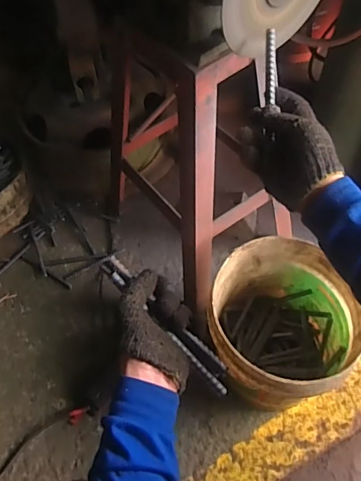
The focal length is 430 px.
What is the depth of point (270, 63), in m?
0.568
